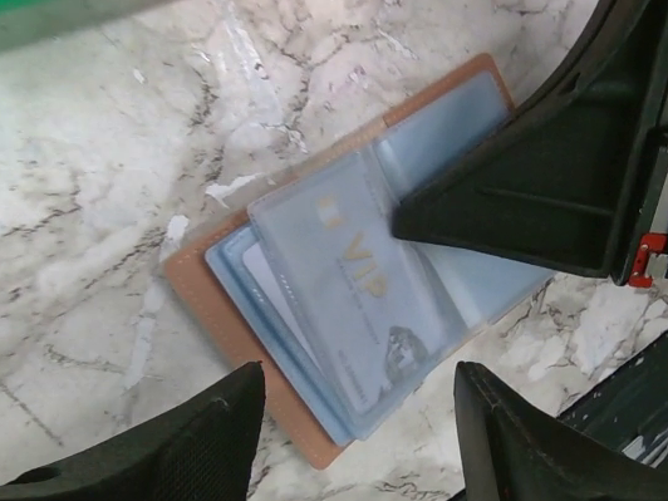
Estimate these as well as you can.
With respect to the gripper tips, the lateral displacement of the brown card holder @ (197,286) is six centimetres left.
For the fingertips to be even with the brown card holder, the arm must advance five centimetres.
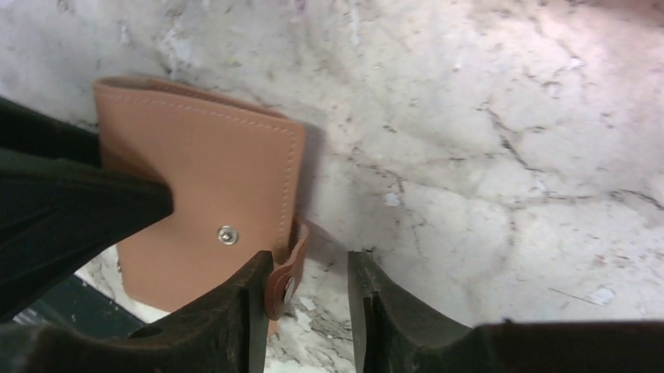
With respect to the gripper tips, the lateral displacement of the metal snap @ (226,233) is three centimetres left.
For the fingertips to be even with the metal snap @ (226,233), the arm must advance one centimetre.
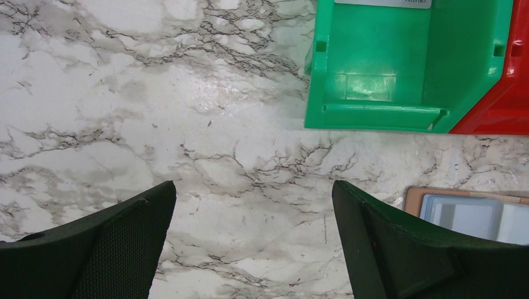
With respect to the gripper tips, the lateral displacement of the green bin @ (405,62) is thirteen centimetres right.
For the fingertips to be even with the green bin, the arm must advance fourteen centimetres.
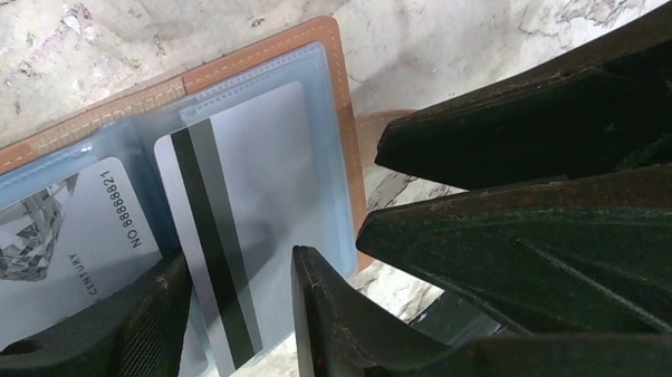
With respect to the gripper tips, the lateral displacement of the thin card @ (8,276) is six centimetres left.
